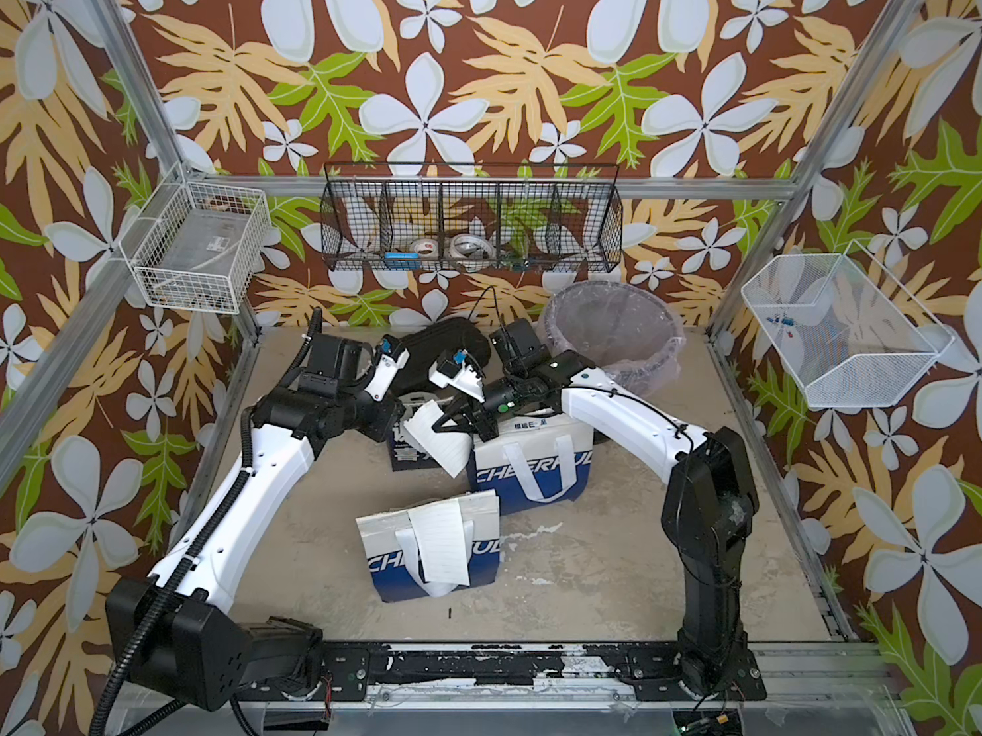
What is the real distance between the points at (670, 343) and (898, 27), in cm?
57.2
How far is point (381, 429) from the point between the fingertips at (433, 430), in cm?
12.6
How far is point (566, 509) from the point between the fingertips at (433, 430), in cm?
31.9
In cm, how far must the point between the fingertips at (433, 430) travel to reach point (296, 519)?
34.1
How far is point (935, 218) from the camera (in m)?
0.68
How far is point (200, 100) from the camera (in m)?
0.84
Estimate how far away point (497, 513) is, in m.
0.68
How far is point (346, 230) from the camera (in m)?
1.03
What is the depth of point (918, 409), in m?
0.70
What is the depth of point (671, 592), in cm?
83.7
